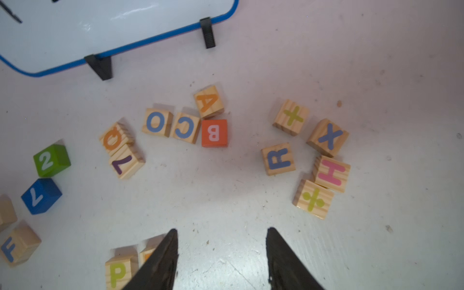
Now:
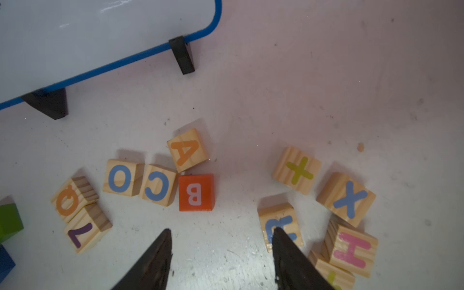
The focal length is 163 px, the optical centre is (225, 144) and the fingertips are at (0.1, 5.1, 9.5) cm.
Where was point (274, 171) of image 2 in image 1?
[274, 119]
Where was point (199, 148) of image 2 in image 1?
[217, 100]
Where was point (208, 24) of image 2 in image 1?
[228, 10]
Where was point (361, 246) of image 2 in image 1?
[338, 169]
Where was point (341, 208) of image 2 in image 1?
[323, 143]
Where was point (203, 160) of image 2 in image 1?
[221, 108]
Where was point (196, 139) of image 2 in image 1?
[215, 93]
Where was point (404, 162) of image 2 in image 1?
[371, 115]
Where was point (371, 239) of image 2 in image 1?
[345, 165]
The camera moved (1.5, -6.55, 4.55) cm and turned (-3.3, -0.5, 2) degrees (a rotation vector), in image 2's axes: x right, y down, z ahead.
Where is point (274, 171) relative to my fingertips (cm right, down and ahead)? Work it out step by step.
In image 1: (274, 119)
Lens distortion: small
Corrected for the turn = (274, 119) rotated by (3.3, 0.5, -2) degrees = (275, 107)
Disparity in y = 107 - 171 = -64 px
Pixels from centre = 107 - 144 = -37 px
Depth = (focal length · move down - pixels from centre · move ahead) / disparity = (163 · (-6.55) - (-37) · 4.55) / (-64) = (-1067.65 - (-168.35)) / (-64) = -899.3 / (-64) = 14.1 cm
Right of the camera ≈ 4.3 cm
Down from the camera ≈ 2.1 cm
From the fingertips = (right, down, depth) - fingertips = (4.3, 2.1, 14.1) - (0.1, 5.1, 9.5) = (4.2, -3.0, 4.6) cm
Between the fingers? no
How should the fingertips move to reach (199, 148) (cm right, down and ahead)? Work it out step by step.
In image 1: (217, 100)
Lens distortion: small
Corrected for the turn = (217, 100) rotated by (3.3, 0.5, -2) degrees = (217, 90)
Disparity in y = 90 - 148 = -58 px
Pixels from centre = 90 - 144 = -54 px
Depth = (focal length · move down - pixels from centre · move ahead) / disparity = (163 · (-6.55) - (-54) · 4.55) / (-58) = (-1067.65 - (-245.7)) / (-58) = -821.95 / (-58) = 14.2 cm
Right of the camera = (x - centre x) · depth / focal length = (199 - 225) · 14.2 / 163 = -2.3 cm
Down from the camera = (y - centre y) · depth / focal length = (148 - 144) · 14.2 / 163 = 0.3 cm
From the fingertips = (right, down, depth) - fingertips = (-2.3, 0.3, 14.2) - (0.1, 5.1, 9.5) = (-2.4, -4.8, 4.7) cm
Between the fingers? no
